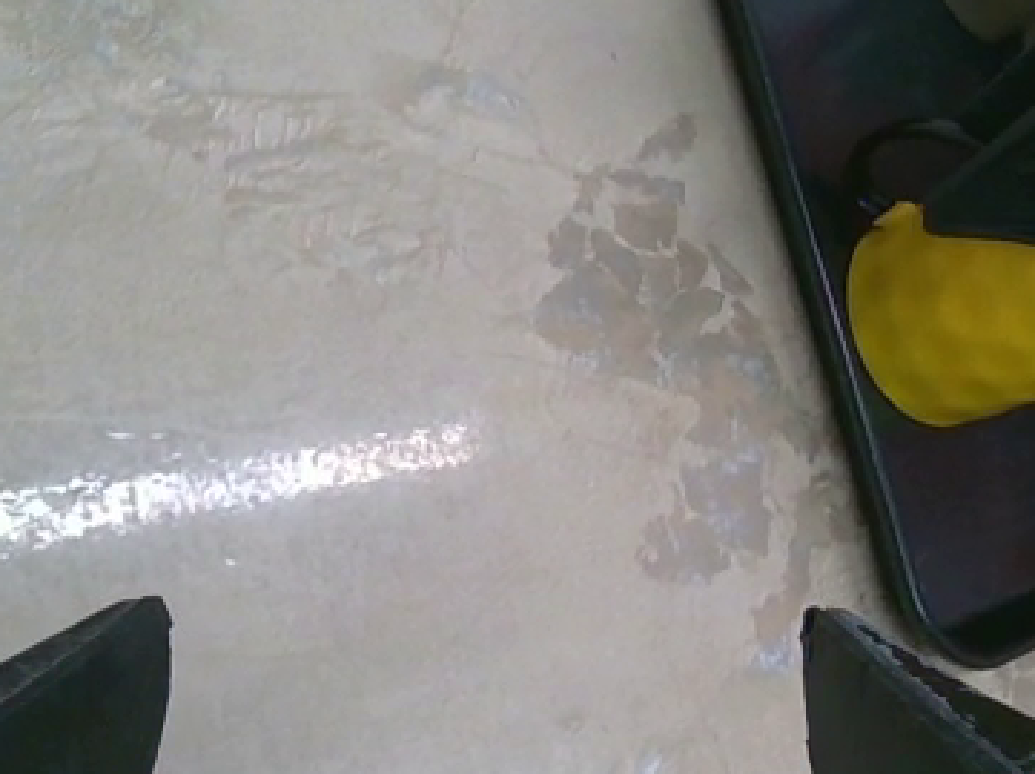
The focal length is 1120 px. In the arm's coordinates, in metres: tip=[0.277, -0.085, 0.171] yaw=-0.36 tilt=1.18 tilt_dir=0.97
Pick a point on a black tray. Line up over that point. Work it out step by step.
Black tray: at (1024, 520)
Spot straight below the gripper: (191, 687)
Gap right in the image ≈ 0.338 m
Gap up in the image ≈ 0.078 m
Image right, in the arm's axes = (cos(yaw), sin(yaw)) = (cos(-0.36), sin(-0.36)) = (0.936, -0.352)
Image up, in the arm's axes = (-sin(yaw), cos(yaw)) = (0.352, 0.936)
Move = gap right * image right + gap up * image up = 0.338 * (0.936, -0.352) + 0.078 * (0.352, 0.936) = (0.344, -0.046) m
Goal = tip + move = (0.277, -0.085) + (0.344, -0.046) = (0.621, -0.131) m
Length of the move = sqrt(0.344^2 + (-0.046)^2) = 0.347 m
Lined up before moving (within 0.02 m)? 0.347 >= 0.02, so no
